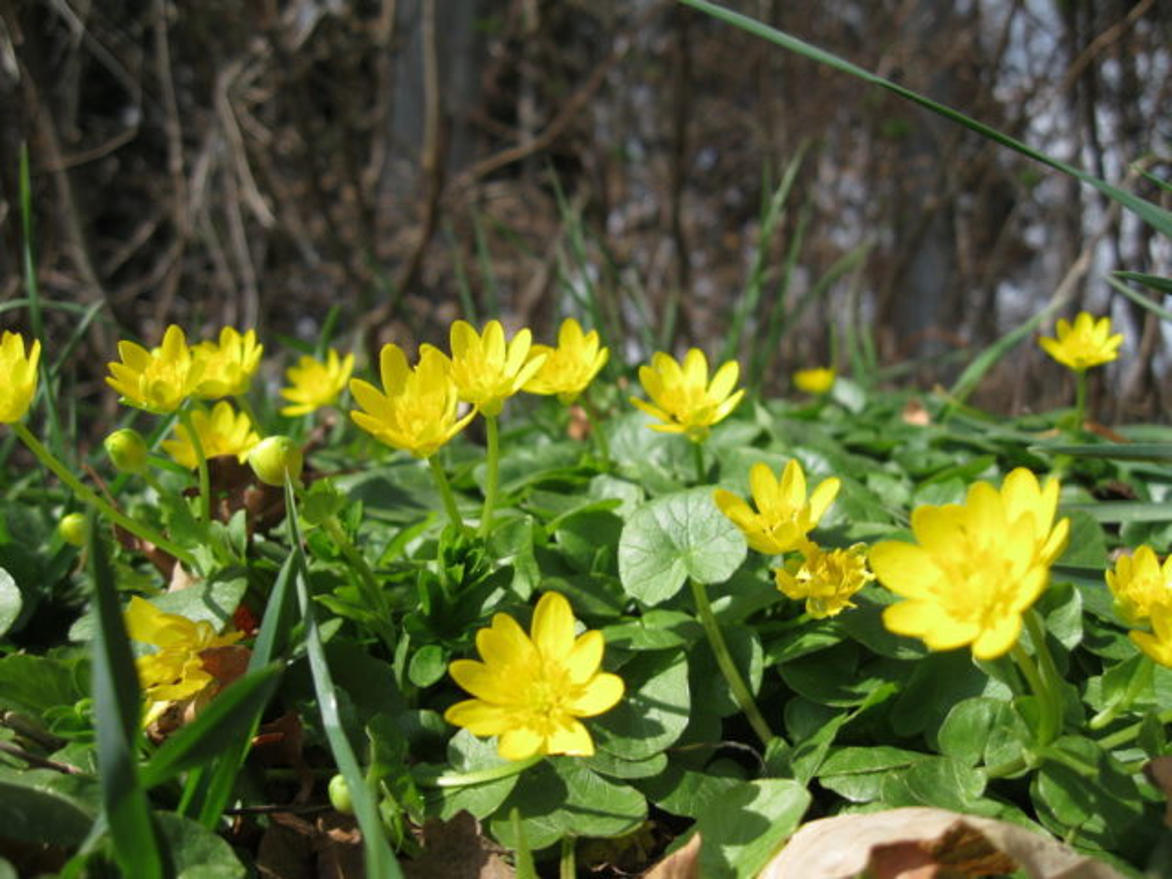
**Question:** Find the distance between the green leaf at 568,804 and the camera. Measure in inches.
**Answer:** roughly 12.1 inches

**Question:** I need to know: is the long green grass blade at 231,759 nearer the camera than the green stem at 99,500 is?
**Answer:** yes

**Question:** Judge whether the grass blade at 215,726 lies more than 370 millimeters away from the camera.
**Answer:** no

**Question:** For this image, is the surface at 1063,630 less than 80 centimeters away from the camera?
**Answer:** yes

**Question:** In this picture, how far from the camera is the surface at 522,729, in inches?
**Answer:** roughly 11.5 inches

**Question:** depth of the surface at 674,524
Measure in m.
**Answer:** roughly 0.349 meters

